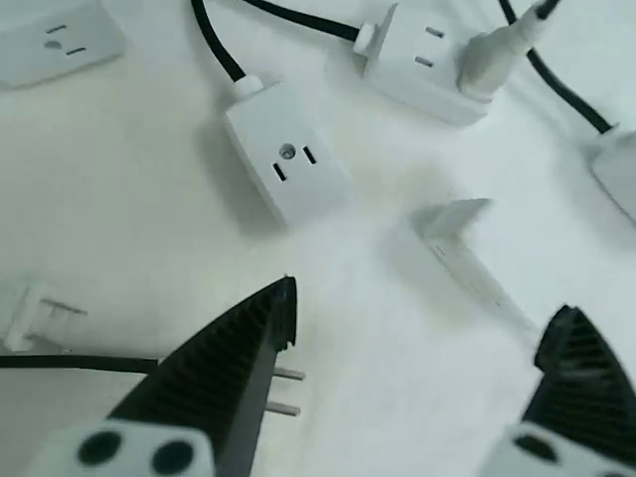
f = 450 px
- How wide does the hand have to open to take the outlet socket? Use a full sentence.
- To grasp the outlet socket, the gripper must open about 0.028 meters.
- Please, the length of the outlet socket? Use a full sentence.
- The true length of the outlet socket, not its pixel size, is 0.050 meters.
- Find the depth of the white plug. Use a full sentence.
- The range from the camera to the white plug is 0.154 meters.
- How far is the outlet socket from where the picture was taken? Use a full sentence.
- As far as I can tell, the outlet socket is 0.158 meters from the camera.
